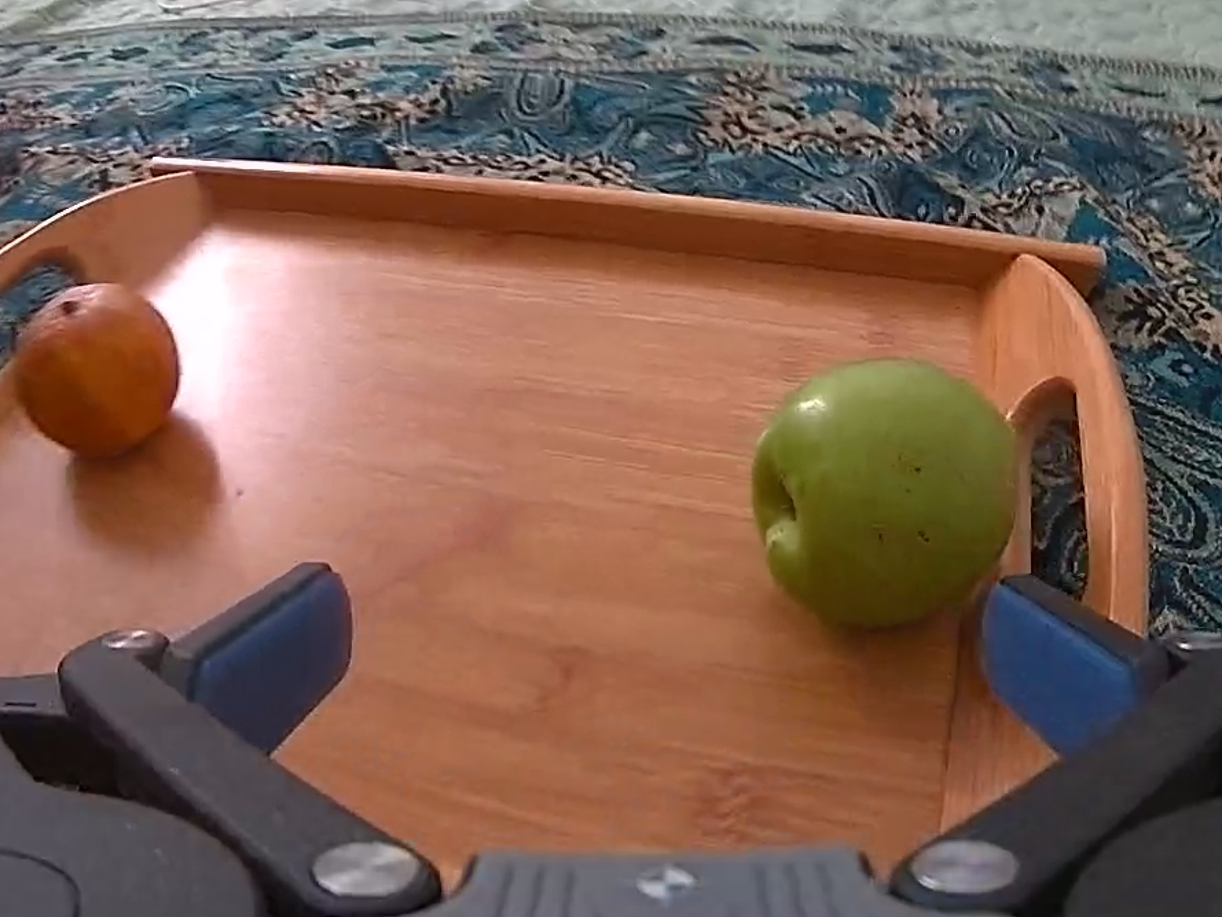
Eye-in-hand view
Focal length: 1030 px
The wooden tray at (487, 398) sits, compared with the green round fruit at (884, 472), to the left in the photo.
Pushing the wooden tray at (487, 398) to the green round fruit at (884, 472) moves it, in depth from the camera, closer
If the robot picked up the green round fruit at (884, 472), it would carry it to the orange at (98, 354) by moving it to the left in the frame.
